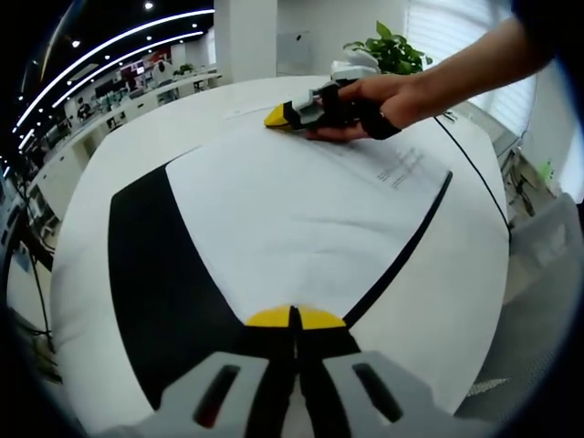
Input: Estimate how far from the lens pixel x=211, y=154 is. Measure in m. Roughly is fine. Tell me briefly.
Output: Around 0.25 m.
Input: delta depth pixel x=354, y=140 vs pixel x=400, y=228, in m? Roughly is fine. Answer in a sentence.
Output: My estimate is 0.11 m.
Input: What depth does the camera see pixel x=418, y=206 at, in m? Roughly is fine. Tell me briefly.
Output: Maybe 0.18 m.
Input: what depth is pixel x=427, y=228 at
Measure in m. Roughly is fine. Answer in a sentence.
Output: It's roughly 0.17 m from the lens.
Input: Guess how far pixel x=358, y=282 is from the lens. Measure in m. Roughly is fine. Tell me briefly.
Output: 0.13 m or so.
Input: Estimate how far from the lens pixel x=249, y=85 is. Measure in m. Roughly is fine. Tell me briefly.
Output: Close to 0.71 m.
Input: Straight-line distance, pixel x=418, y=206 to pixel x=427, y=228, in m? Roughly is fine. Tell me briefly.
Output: About 0.03 m apart.
